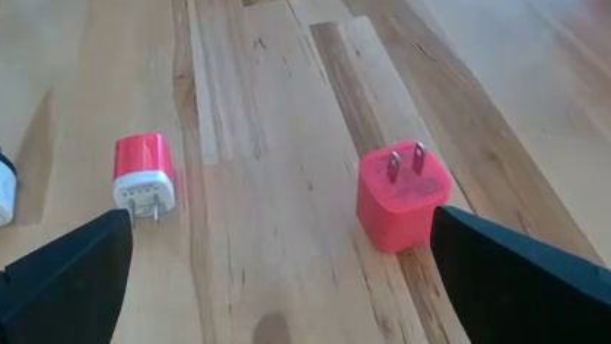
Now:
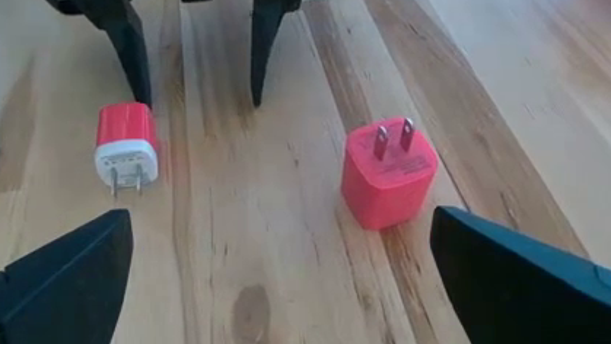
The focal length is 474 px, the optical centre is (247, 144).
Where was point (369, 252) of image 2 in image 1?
[387, 277]
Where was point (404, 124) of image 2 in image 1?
[416, 148]
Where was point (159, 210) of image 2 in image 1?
[177, 239]
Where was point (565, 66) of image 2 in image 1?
[575, 81]
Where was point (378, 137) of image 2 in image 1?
[390, 162]
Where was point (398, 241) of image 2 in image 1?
[415, 264]
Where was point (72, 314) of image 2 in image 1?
on the gripper
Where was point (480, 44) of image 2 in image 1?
[489, 62]
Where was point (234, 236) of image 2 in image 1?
[251, 263]
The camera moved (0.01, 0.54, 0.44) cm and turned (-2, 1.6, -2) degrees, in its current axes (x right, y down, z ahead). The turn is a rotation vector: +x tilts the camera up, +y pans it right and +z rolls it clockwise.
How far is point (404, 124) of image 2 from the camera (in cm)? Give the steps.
In image 1: (416, 148)
Lens distortion: small
With the camera's turn undone = (416, 148) rotated by (2, -1.6, 2) degrees = (401, 137)
Parallax in y = 137 - 124 = 13 px
Pixels from centre = 137 - 144 = -7 px
Depth = (focal length * move down - pixels from centre * move ahead) / parallax = (474 * 0.54 - (-7) * 0.44) / 13 = (255.96 - (-3.08)) / 13 = 259.04 / 13 = 19.9 cm
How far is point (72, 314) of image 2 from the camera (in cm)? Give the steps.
In image 1: it moves with the camera, so can't triangulate
Depth by eye ~ 7.7 cm
